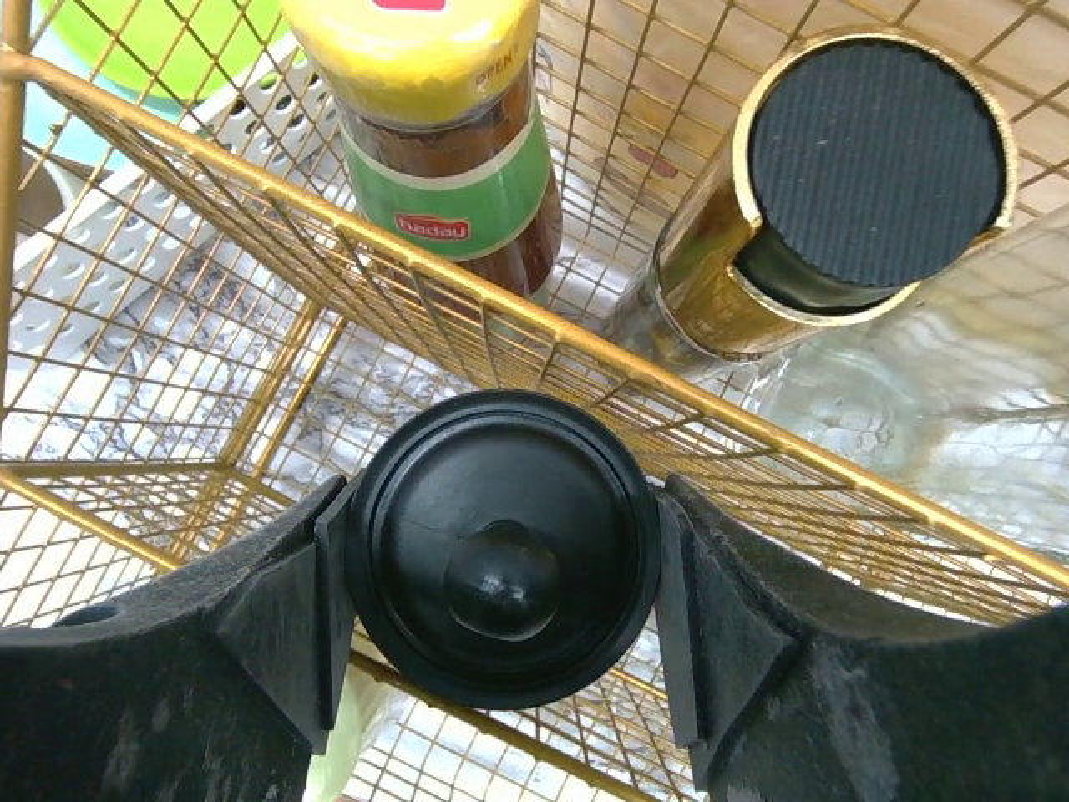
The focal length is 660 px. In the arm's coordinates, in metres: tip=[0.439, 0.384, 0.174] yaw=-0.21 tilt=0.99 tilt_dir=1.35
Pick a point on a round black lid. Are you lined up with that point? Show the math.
Round black lid: at (503, 555)
Spot straight below the gripper: (513, 491)
Error right in the picture ≈ 0.000 m
Error up in the picture ≈ -0.010 m
Picture right, in the arm's axes = (cos(yaw), sin(yaw)) = (cos(-0.21), sin(-0.21)) = (0.978, -0.208)
Picture up, in the arm's axes = (-sin(yaw), cos(yaw)) = (0.208, 0.978)
Move = error right · picture right + error up · picture up = 0.000 · (0.978, -0.208) + (-0.010) · (0.208, 0.978) = (-0.002, -0.010) m
New position = tip + move = (0.439, 0.384) + (-0.002, -0.010) = (0.437, 0.374) m
Distance to move = √((-0.002)² + (-0.010)²) = 0.010 m
Lined up (within 0.02 m)? 0.010 < 0.02, so yes
